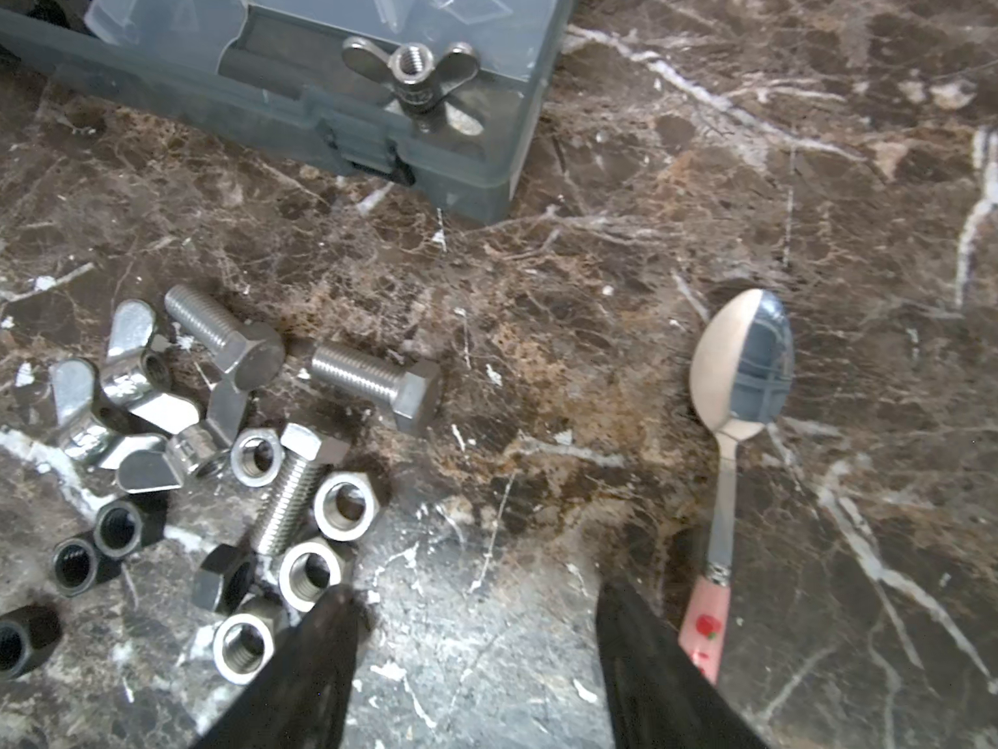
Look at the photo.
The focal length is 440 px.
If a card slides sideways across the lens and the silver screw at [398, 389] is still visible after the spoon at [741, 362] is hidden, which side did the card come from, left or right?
right
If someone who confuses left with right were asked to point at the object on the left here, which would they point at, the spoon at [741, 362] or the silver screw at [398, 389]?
the spoon
